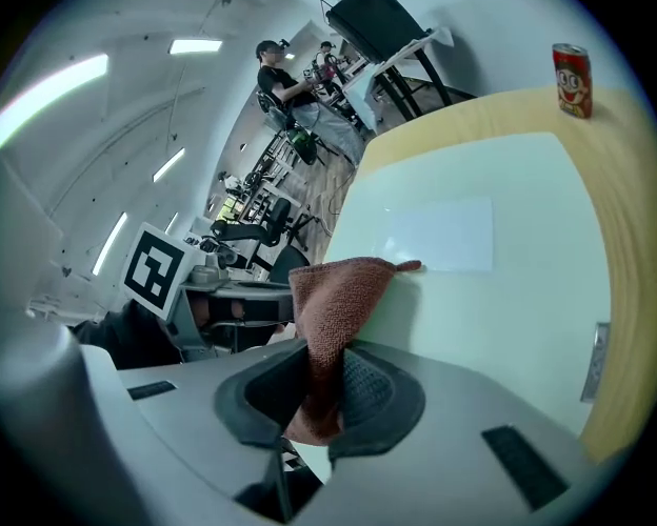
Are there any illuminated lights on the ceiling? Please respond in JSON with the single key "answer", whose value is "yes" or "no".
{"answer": "yes"}

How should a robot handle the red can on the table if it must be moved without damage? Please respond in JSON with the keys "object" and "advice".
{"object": "red can", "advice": "Grasp it around the middle with gentle, even pressure so that it is not dented, and keep it upright in case it contains liquid."}

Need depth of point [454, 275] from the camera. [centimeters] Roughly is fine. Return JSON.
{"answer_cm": 8}

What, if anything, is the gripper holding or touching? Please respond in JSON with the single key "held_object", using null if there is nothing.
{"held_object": "reddish-brown cloth"}

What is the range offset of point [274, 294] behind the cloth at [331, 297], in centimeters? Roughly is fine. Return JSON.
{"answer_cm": 4}

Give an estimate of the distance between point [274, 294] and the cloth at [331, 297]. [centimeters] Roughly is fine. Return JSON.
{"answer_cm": 7}

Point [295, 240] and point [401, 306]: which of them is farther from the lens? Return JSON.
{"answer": "point [295, 240]"}

